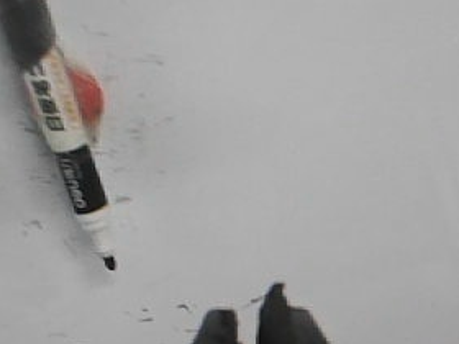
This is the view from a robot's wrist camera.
To centre the whiteboard @ (445,81), which direction would be productive to pan, left or right?
right
To slide the whiteboard @ (445,81) toward the centre of the photo, which side of it should you push on, right or left?
right
